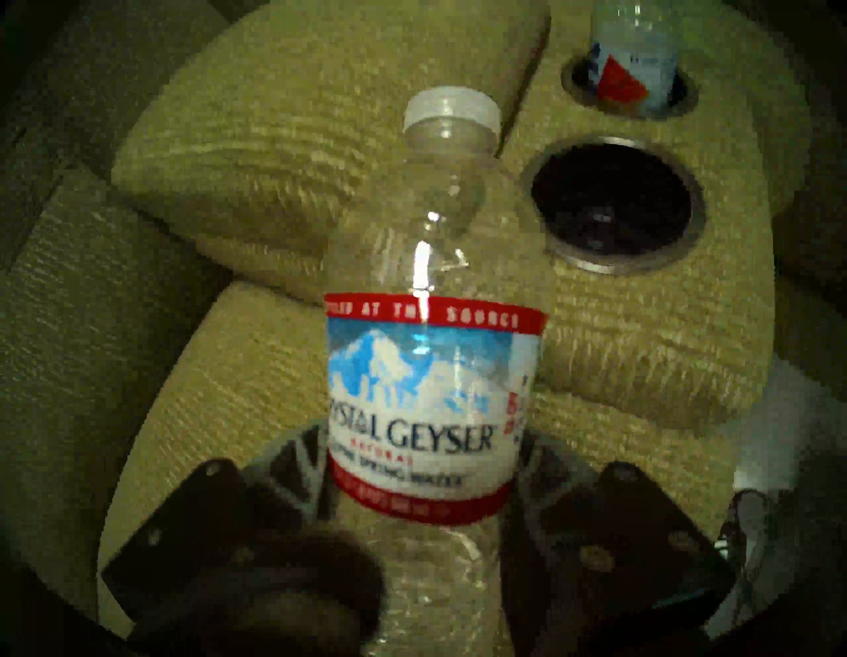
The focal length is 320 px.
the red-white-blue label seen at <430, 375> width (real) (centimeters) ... 5.0
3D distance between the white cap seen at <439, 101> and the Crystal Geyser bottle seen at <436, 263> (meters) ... 0.056
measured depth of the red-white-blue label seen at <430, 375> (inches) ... 2.7
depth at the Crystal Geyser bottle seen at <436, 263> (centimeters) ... 7.7
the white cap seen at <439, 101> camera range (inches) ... 3.6
